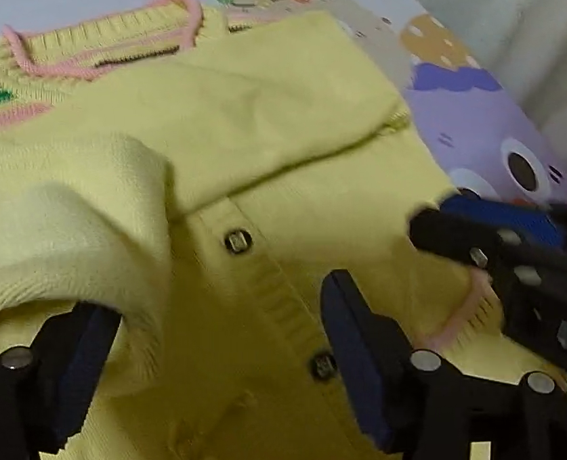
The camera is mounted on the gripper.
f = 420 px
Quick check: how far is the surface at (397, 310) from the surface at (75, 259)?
6.3 in
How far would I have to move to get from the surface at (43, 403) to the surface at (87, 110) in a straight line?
6.4 in
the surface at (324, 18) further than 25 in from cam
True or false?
false
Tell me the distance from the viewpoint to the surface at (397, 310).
8.3 in
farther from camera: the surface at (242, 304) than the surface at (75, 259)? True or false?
true
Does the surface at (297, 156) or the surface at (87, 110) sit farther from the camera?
the surface at (297, 156)
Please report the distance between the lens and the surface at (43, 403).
2.6 in
